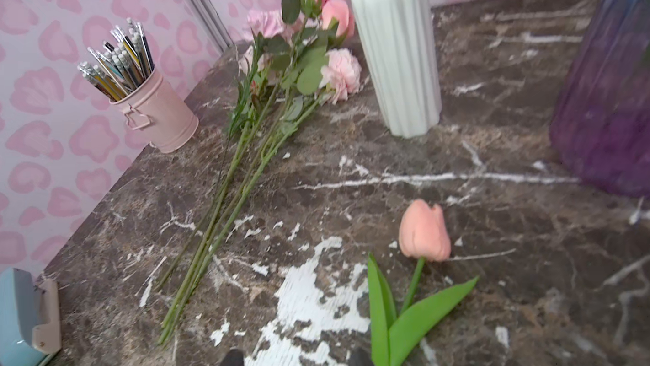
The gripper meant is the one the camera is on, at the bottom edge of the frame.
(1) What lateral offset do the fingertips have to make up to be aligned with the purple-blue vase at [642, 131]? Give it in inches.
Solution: 8.0 inches to the right
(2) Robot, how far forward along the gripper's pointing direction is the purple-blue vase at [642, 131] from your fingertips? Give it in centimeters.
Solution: 11.3 centimeters
